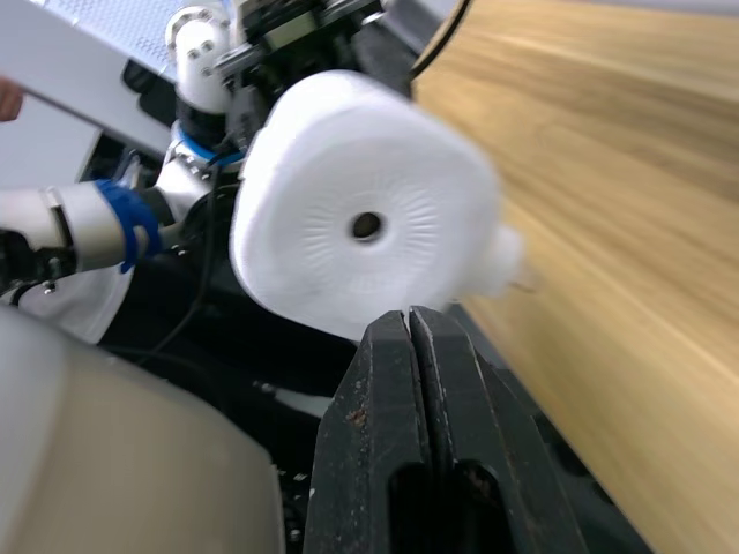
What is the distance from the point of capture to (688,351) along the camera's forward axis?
0.25 metres

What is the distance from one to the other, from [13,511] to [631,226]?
0.39 m

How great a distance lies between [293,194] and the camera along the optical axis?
0.10 meters

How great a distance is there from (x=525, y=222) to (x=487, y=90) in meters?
0.20

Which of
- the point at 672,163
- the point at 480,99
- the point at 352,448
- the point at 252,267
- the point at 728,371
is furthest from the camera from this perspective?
the point at 480,99

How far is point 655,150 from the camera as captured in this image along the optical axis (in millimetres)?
321

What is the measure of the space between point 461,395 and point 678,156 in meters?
0.33

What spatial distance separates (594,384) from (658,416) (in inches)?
1.66

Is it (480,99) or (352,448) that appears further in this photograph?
(480,99)

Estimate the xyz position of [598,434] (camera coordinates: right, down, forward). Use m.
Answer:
(0.142, 0.101, 0.277)

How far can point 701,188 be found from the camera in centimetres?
28.6

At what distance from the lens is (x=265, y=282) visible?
4.57 inches

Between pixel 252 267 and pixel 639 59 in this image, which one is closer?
pixel 252 267

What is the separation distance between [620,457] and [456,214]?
23.0 centimetres

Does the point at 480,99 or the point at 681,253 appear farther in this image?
the point at 480,99

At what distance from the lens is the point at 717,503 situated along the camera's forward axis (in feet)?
0.72

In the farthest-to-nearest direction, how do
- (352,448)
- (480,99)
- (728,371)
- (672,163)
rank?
(480,99)
(672,163)
(728,371)
(352,448)

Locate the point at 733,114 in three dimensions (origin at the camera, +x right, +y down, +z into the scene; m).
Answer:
(0.237, -0.103, 0.290)

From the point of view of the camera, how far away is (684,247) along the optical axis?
0.28 m

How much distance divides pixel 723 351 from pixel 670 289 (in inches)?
1.93

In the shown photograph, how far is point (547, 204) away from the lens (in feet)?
1.24

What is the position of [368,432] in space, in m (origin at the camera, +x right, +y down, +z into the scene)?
(0.000, 0.022, 0.061)

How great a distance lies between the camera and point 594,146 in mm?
363
